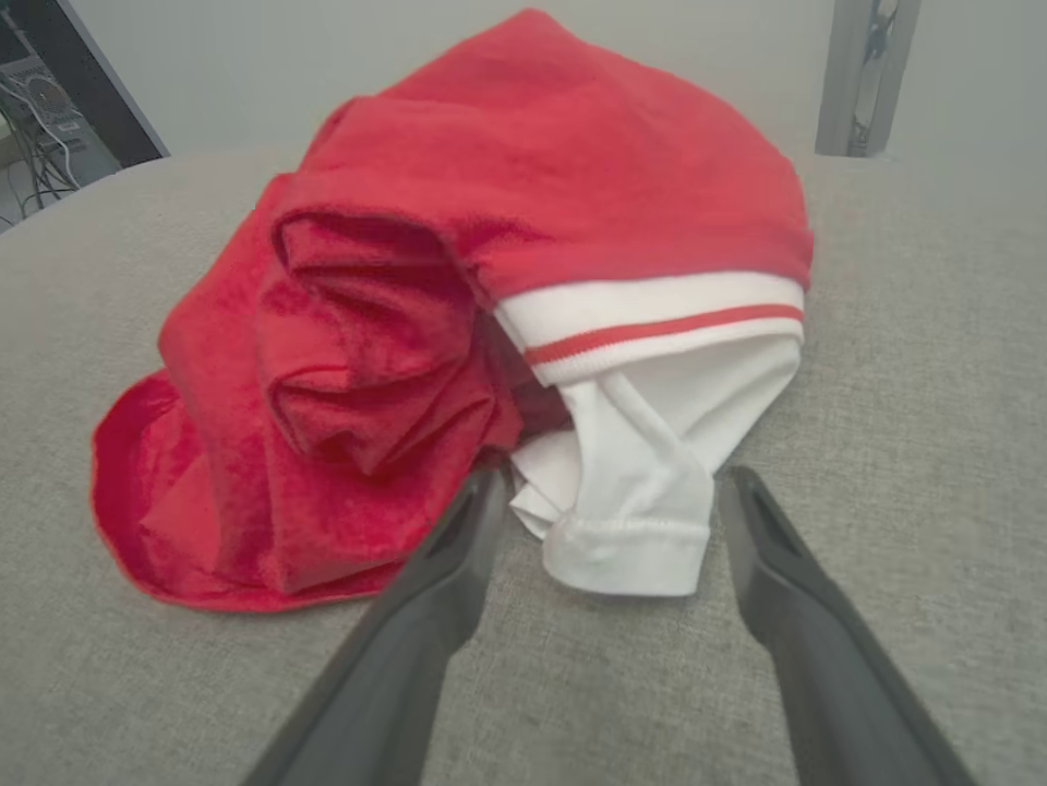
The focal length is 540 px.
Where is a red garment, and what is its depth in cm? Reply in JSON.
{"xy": [543, 167], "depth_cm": 10.8}
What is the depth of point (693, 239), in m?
0.12
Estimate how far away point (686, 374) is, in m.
0.12
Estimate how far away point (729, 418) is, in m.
0.14
